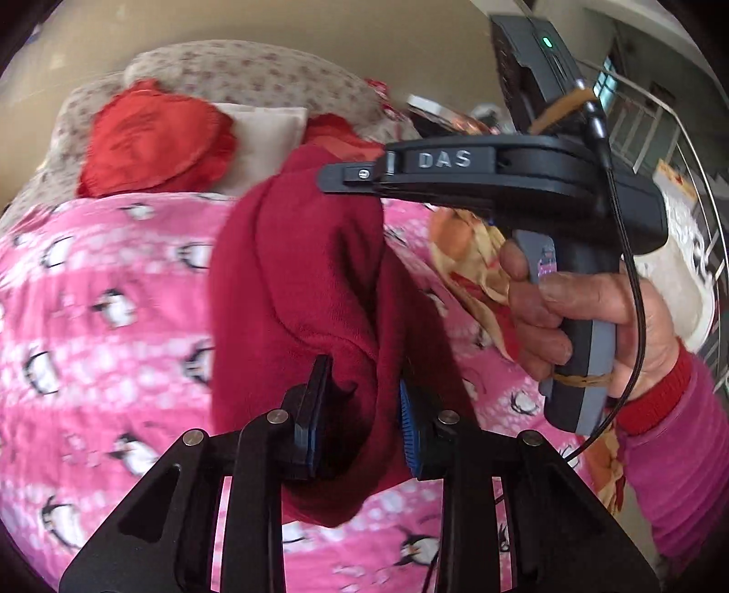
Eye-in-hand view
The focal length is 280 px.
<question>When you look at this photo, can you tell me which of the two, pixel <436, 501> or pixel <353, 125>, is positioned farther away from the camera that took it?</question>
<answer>That's pixel <353, 125>.</answer>
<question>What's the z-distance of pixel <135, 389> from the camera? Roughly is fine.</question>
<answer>Depth: 16 cm.</answer>
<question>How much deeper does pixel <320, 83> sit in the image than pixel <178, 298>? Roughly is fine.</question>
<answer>Approximately 45 cm.</answer>
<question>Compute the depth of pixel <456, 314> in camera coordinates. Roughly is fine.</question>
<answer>Pixel <456, 314> sits about 37 cm away.</answer>
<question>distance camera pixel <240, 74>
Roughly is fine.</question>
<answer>53 cm or so.</answer>
